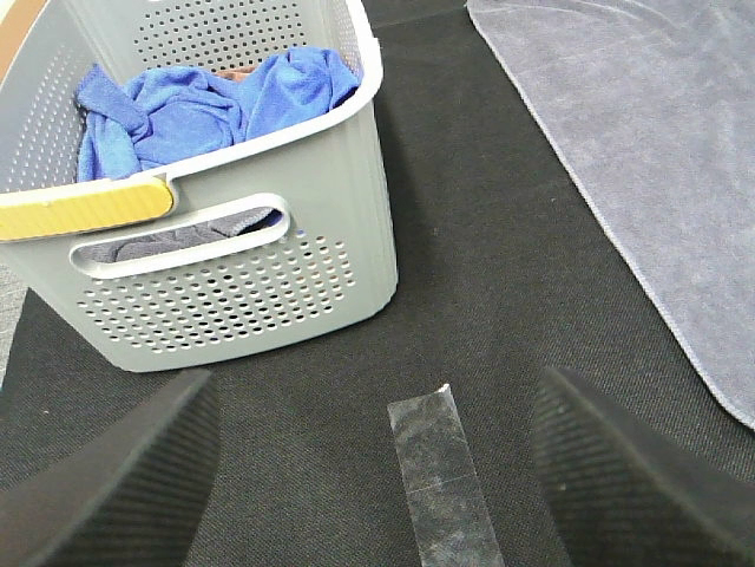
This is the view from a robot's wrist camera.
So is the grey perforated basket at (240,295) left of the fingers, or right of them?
With respect to the fingers, the grey perforated basket at (240,295) is located on the left.

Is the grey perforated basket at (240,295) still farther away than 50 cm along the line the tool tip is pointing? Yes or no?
no

